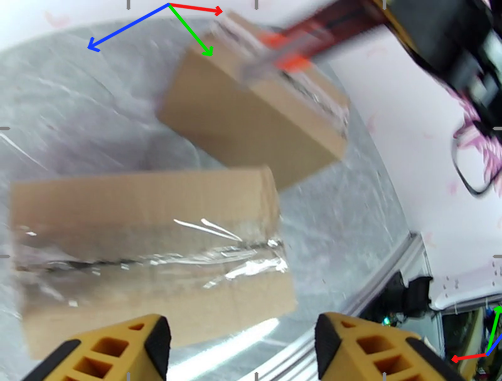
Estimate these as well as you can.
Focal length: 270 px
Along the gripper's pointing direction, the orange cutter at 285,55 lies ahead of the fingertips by 4.5 inches.
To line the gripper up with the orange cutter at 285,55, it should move 1.0 inches to the right and 3.8 inches up.
